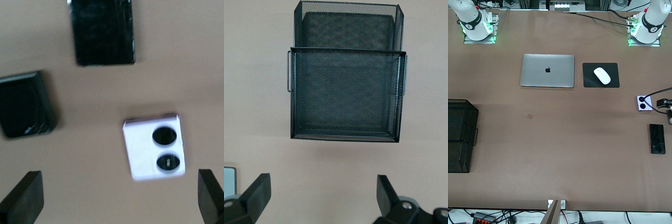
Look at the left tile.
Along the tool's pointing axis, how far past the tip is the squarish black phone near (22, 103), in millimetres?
Around 172 millimetres forward.

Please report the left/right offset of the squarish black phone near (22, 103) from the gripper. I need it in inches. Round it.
That's 5 inches to the left.

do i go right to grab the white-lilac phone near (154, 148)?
Yes.

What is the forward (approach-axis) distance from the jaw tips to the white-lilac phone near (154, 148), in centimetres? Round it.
About 18 centimetres, forward only.

